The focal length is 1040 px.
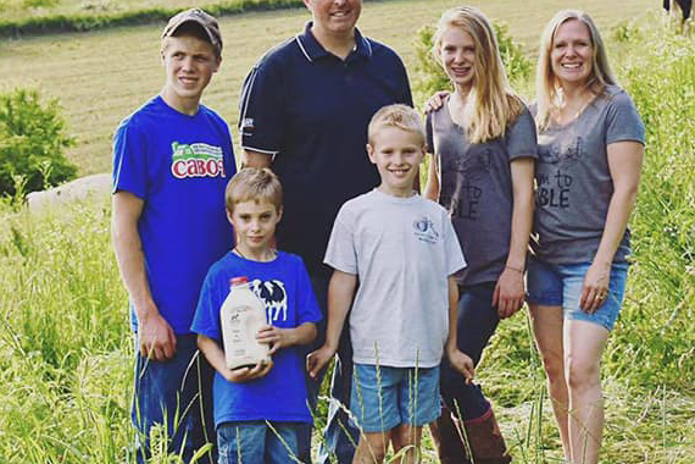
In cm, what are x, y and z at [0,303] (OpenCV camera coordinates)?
(-174, 36, 523)

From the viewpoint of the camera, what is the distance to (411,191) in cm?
356

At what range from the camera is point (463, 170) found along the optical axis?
371 centimetres

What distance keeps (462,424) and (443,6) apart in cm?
3663

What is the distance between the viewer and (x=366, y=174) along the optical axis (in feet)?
12.3

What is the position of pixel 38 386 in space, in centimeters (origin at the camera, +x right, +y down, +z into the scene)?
(-98, 49, 330)

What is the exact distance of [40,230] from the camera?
7503mm

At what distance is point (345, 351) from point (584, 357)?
846mm

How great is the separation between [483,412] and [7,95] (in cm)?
1392

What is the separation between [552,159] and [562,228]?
25 centimetres

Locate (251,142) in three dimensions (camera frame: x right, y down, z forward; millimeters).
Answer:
(-331, -310, 3605)

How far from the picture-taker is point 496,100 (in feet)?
12.0

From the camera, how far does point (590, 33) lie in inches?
145

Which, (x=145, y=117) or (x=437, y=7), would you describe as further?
(x=437, y=7)

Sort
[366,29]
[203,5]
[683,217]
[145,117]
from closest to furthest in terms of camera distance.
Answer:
[145,117], [683,217], [366,29], [203,5]

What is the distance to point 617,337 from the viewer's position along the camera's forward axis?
465cm

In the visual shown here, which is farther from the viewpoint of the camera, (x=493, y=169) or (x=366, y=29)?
(x=366, y=29)

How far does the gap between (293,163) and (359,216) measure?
1.13 ft

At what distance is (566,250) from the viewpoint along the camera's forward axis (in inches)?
146

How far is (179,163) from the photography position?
334cm

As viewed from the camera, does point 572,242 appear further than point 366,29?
No

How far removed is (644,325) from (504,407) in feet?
2.43

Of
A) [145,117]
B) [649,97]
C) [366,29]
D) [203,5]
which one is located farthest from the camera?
[203,5]
